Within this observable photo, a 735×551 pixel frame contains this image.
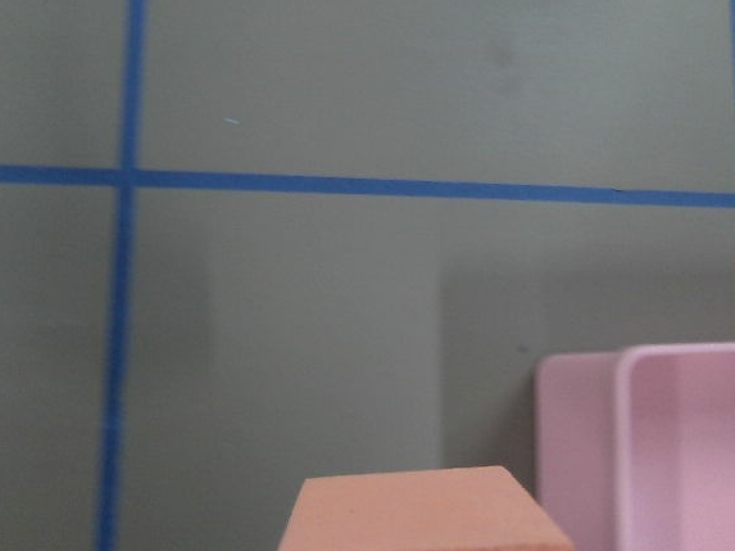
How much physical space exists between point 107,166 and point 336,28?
0.151 metres

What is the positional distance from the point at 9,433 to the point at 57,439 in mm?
24

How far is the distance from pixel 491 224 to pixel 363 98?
0.106m

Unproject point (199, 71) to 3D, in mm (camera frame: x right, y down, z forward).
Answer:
(-94, -114, 337)

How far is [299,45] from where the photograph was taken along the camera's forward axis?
1.135ft

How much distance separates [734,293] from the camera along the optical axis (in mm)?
377

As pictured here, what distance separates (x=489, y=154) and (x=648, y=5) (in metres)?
0.146

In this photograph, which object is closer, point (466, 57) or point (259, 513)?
point (259, 513)

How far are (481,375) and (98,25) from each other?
29.3 centimetres

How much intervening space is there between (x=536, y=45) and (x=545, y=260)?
13.2cm

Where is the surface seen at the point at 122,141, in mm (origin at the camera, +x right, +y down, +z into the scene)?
(-135, -73, 330)

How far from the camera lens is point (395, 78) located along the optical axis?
1.158 ft

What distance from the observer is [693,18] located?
383 mm

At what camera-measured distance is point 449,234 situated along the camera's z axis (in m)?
0.354

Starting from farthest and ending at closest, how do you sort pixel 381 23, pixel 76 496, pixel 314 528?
pixel 381 23 > pixel 76 496 > pixel 314 528

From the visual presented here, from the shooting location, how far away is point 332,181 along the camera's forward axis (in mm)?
345

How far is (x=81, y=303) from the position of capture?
0.324 m

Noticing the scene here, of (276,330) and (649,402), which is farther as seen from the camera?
(649,402)

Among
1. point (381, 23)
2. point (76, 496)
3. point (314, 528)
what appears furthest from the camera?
point (381, 23)

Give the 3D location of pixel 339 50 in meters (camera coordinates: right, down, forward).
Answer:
(-0.016, -0.131, 0.349)

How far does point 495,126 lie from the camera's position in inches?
14.19

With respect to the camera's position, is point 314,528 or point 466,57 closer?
point 314,528

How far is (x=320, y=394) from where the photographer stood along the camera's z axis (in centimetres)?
34.0
